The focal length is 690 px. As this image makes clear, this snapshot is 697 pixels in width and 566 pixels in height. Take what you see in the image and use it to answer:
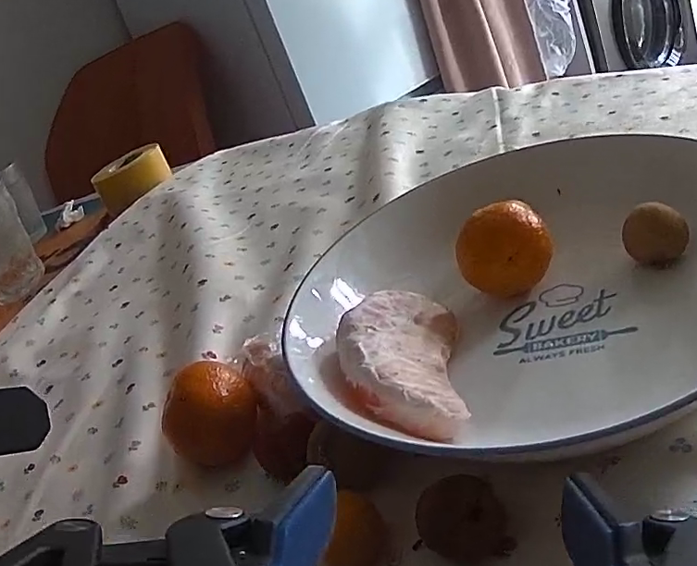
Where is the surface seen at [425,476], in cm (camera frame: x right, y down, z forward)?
(2.5, 6.4, 22.1)

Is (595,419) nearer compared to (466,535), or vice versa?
(466,535)

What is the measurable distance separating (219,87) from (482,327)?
3.569ft

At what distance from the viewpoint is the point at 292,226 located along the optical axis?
45.5cm

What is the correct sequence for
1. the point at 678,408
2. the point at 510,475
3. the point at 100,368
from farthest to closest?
the point at 100,368, the point at 510,475, the point at 678,408

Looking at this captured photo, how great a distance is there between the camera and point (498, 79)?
4.212 feet

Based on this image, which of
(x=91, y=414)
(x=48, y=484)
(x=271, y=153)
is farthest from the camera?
(x=271, y=153)

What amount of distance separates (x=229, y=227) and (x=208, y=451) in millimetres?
269

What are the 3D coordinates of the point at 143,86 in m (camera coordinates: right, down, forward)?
(-0.393, -0.369, 1.228)

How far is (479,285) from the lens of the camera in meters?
0.28

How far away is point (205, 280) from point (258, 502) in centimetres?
19.1

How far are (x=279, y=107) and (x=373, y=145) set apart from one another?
2.278 feet

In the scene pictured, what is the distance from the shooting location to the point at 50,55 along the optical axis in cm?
131.9

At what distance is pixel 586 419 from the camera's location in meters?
0.21

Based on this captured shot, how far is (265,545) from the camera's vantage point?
3.63 inches

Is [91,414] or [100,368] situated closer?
[91,414]

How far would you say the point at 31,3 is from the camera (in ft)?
4.14

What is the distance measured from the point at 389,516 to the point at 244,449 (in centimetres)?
7.6

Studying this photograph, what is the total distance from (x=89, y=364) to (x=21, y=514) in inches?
4.64

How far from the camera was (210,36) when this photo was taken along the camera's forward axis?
1.19 meters

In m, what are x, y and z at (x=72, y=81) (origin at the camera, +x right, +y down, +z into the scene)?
(-0.598, -0.428, 1.351)

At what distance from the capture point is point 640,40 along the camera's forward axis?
1689mm

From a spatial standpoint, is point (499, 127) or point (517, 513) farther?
point (499, 127)
